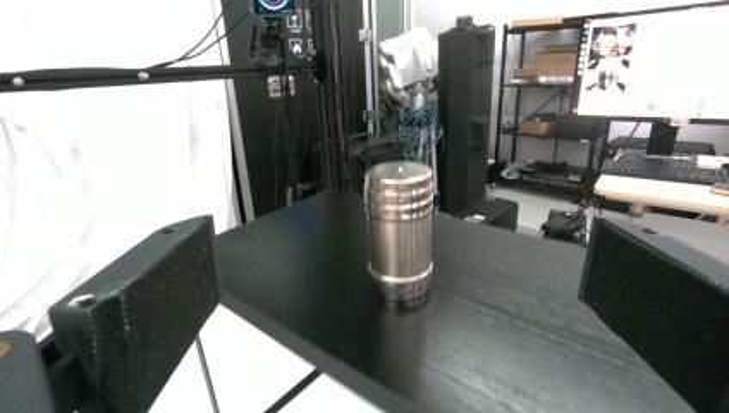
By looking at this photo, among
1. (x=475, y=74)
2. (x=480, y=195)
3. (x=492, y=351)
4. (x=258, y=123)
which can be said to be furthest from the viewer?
(x=480, y=195)

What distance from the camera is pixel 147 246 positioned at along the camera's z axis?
0.07 metres

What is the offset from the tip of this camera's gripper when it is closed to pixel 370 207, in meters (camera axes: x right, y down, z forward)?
(-0.005, -0.005, 0.107)

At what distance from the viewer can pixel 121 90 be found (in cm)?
149.5

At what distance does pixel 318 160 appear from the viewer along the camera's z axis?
2.17 metres

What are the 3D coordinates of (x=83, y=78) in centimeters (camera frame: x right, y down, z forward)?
(-68.2, -30.8, 89.9)

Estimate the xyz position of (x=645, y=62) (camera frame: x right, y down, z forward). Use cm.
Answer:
(94.7, -47.9, 124.7)

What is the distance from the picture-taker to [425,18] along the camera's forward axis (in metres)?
3.21

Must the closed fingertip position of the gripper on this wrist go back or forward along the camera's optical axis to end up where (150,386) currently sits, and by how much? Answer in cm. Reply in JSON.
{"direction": "back", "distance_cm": 4.6}

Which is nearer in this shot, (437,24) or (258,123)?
(258,123)

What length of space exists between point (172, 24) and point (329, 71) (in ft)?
2.60

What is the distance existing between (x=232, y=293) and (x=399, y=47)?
2.70 meters

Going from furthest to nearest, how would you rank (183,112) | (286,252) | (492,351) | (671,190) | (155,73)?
(183,112), (671,190), (155,73), (286,252), (492,351)

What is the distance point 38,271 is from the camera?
135.6cm

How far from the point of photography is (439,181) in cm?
257.3

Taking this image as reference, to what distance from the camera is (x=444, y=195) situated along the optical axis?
2570mm

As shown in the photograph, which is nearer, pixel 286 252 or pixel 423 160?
pixel 286 252

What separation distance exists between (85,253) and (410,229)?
67.06 inches

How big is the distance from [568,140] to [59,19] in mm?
3117

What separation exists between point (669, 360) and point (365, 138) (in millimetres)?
2214

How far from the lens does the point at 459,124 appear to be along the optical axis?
2358mm

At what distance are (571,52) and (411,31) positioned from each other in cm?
112.3

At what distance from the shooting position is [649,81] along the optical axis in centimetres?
125.6

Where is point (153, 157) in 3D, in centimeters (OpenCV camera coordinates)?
(-91.4, -20.7, 161.5)

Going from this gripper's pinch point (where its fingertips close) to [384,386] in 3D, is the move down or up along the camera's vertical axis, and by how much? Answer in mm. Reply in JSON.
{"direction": "down", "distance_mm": 77}

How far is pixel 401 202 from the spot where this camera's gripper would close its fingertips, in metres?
0.10

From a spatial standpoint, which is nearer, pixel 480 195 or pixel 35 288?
pixel 35 288
